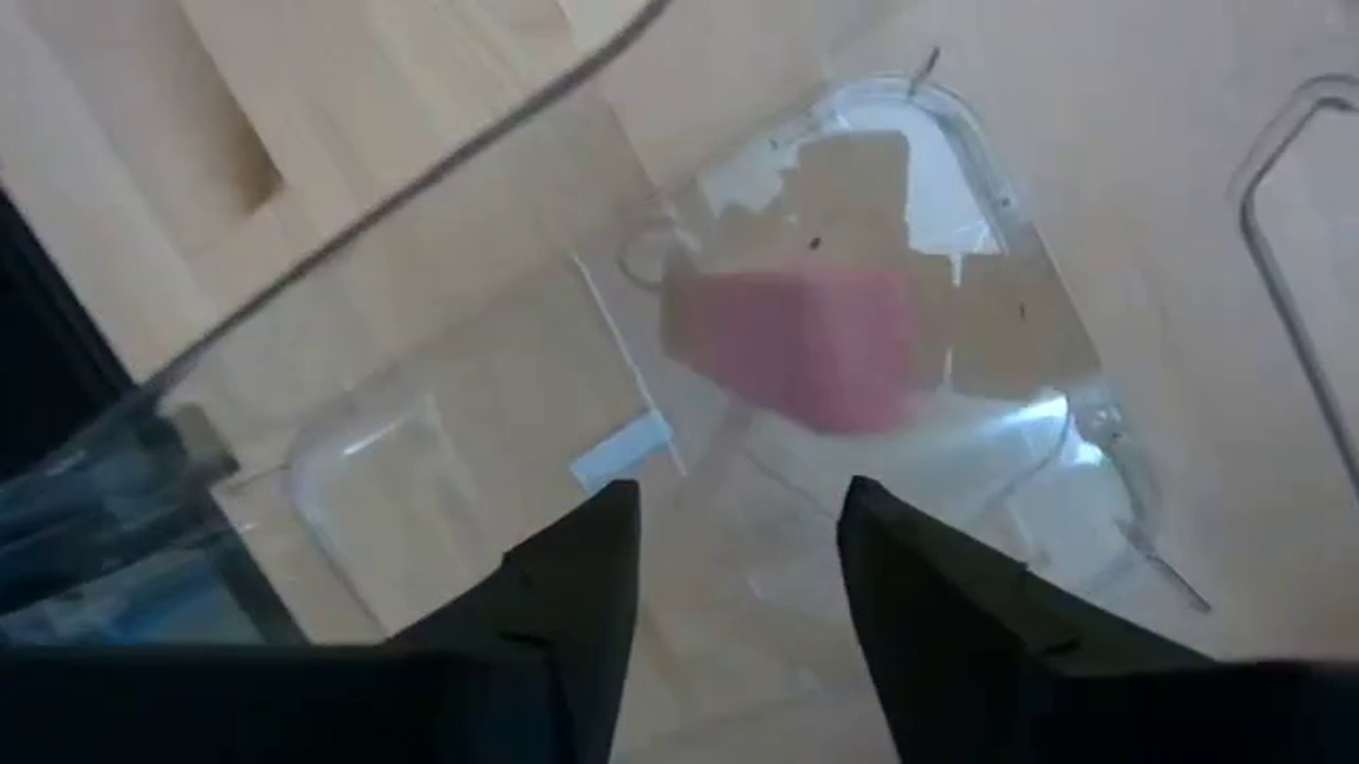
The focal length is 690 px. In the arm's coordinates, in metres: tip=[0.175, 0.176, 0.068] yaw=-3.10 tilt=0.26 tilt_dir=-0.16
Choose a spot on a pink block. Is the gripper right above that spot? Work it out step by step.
Pink block: at (805, 340)
Where the gripper would land: (797, 372)
Error right in the picture ≈ 0.002 m
Error up in the picture ≈ 0.008 m
Picture right, in the arm's axes = (cos(yaw), sin(yaw)) = (cos(-3.10), sin(-3.10)) = (-0.999, -0.042)
Picture up, in the arm's axes = (-sin(yaw), cos(yaw)) = (0.042, -0.999)
Move = error right · picture right + error up · picture up = 0.002 · (-0.999, -0.042) + 0.008 · (0.042, -0.999) = (-0.002, -0.008) m
Target = tip + move = (0.175, 0.176) + (-0.002, -0.008) = (0.173, 0.168) m
Distance to move = √((-0.002)² + (-0.008)²) = 0.008 m
Lined up (within 0.02 m)? 0.008 < 0.02, so yes
